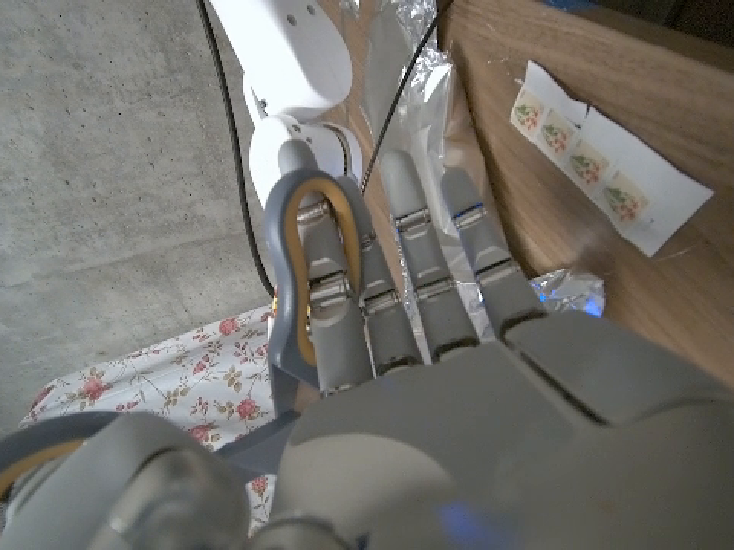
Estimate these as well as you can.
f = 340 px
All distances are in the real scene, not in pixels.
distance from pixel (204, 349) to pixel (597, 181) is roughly 102.2 centimeters
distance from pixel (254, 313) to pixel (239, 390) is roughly 23.4 centimeters
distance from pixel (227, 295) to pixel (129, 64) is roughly 63.8 centimeters
